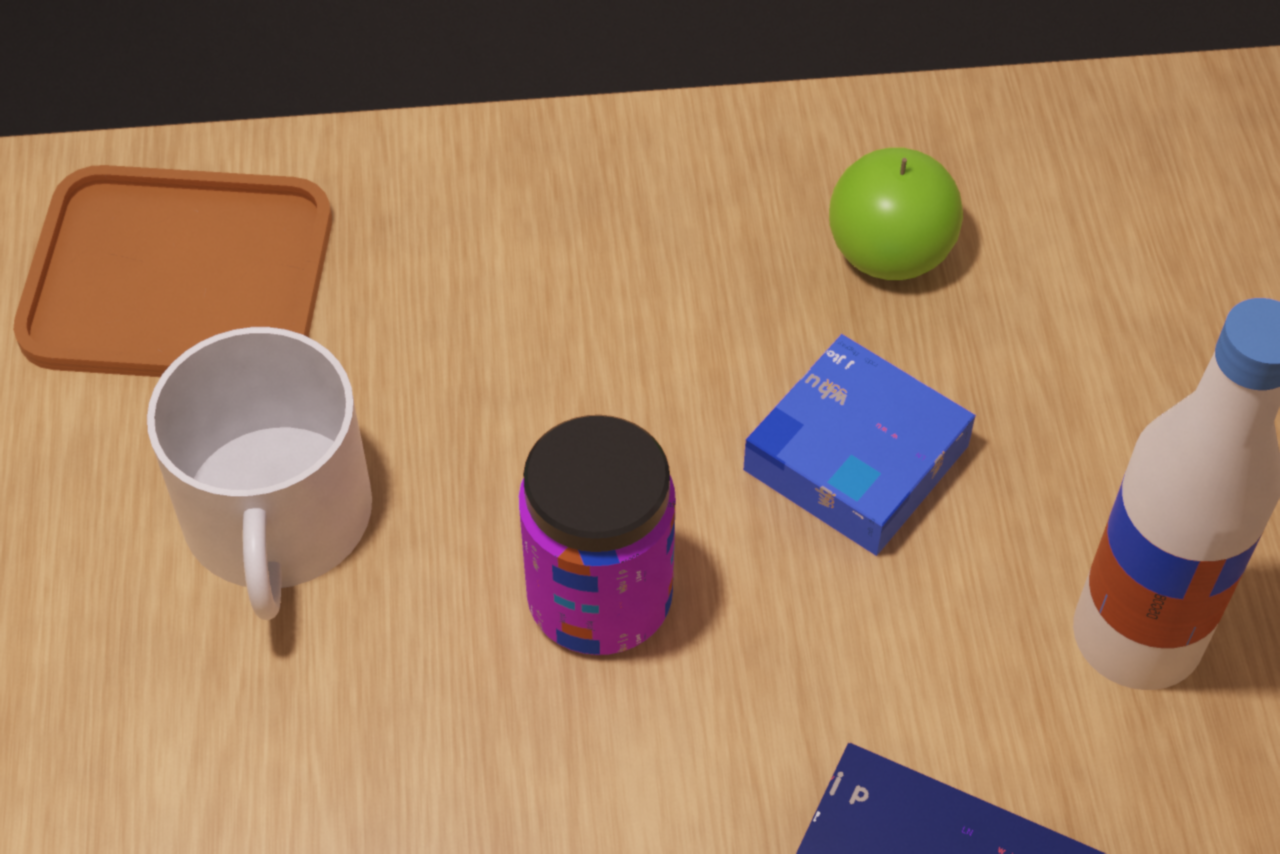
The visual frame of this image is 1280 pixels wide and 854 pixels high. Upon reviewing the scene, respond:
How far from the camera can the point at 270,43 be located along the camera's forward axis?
2348 millimetres

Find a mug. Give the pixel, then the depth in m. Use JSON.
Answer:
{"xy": [257, 439], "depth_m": 1.003}

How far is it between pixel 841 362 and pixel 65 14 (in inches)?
64.08

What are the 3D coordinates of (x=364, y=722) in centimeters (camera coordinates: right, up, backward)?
(-12.3, -13.2, -92.3)

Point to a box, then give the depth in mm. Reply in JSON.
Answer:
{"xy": [858, 443], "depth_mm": 974}

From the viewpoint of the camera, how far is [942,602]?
3.144 ft

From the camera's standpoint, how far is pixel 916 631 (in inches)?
37.40

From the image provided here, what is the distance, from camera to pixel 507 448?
1005 mm

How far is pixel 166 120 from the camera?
2.282 m

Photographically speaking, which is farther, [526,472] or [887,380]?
[887,380]

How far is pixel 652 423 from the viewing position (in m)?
1.014

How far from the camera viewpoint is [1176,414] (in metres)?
0.815

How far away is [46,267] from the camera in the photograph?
1.059 meters

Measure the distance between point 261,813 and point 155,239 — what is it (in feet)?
1.078

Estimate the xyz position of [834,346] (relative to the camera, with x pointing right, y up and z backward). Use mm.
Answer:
(94, 39, -1005)

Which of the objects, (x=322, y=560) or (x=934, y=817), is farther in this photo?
(x=322, y=560)

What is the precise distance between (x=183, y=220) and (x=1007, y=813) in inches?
20.47

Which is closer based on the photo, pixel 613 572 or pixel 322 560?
pixel 613 572

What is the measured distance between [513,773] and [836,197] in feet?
1.094
